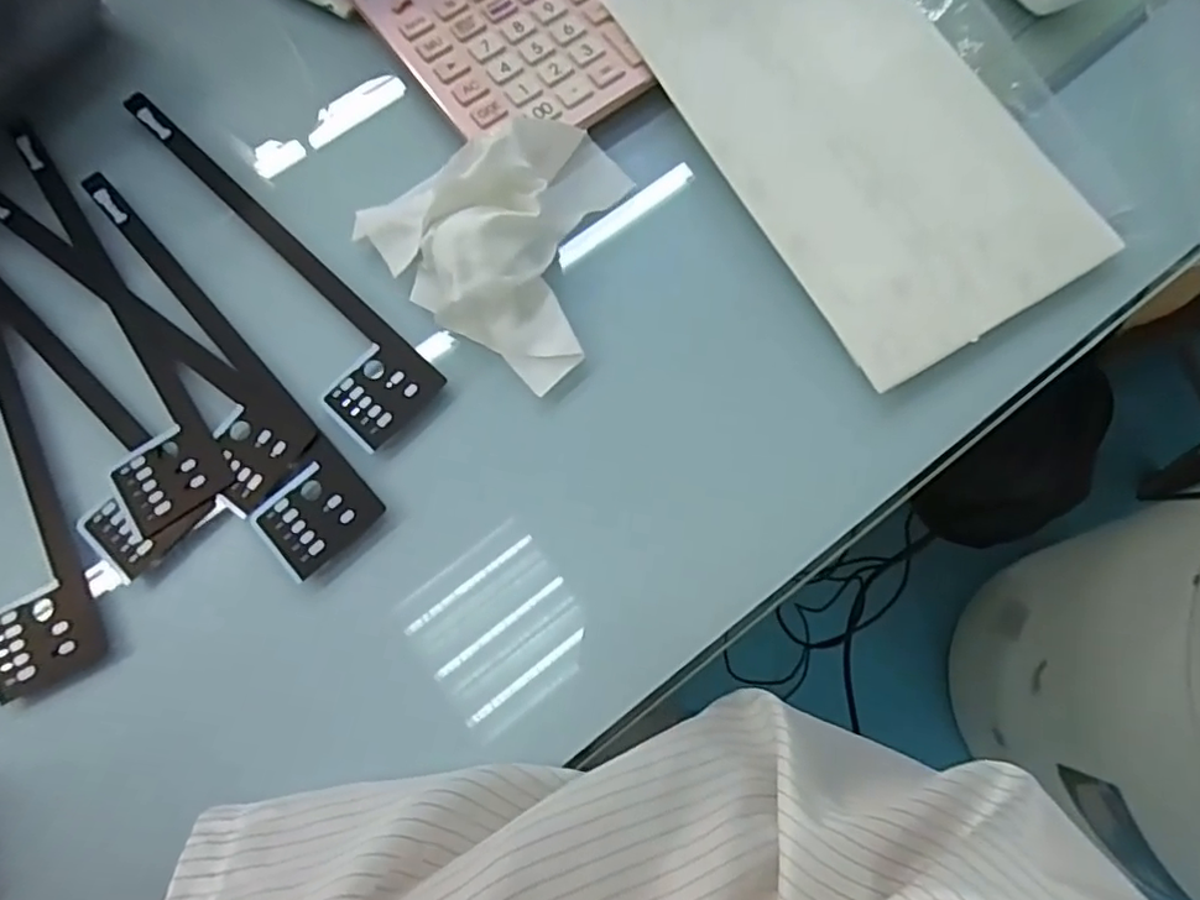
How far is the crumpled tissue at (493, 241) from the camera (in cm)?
30.0
